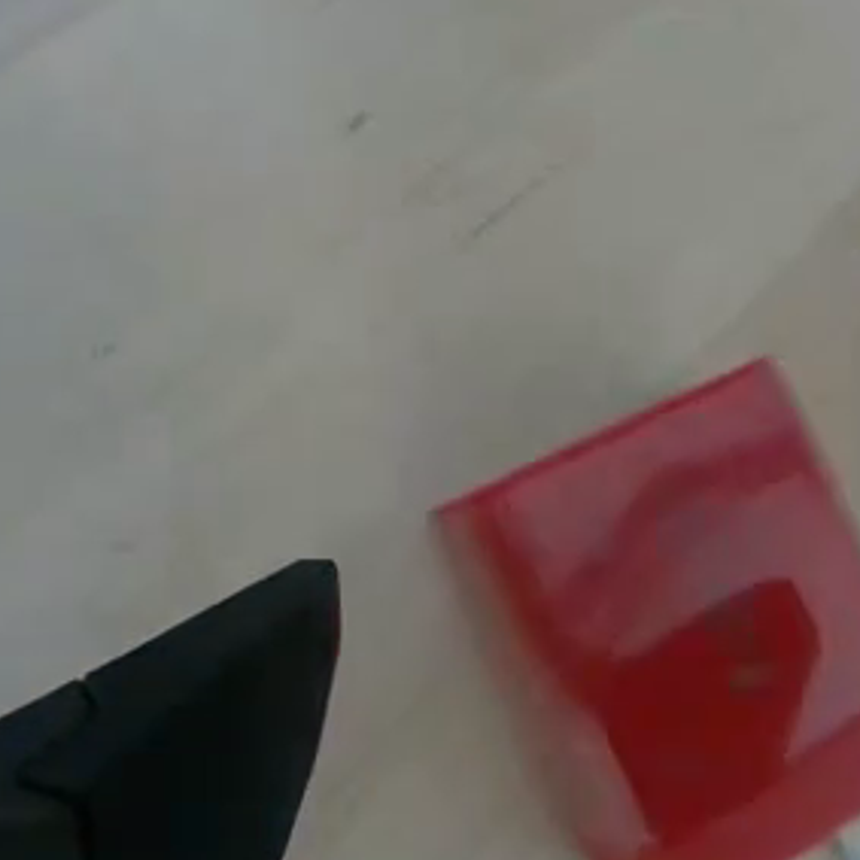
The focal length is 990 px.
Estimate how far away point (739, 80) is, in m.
0.16
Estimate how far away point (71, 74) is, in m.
0.13
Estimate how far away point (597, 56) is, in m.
0.16
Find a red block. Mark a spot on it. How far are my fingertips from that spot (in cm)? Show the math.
Where the fingertips would meet: at (610, 608), depth ≈ 11.0 cm
Red block: at (663, 551), depth ≈ 11.7 cm
Ahead = object depth − fingertip depth = 11.7 − 11.0 = 0.7 cm
Right of the fingertips ≈ 0.7 cm
Down from the fingertips ≈ -0.5 cm
Straight-line distance = √(ahead² + right² + down²) = √(0.7² + 0.7² + (-0.5)²) = 1.1 cm
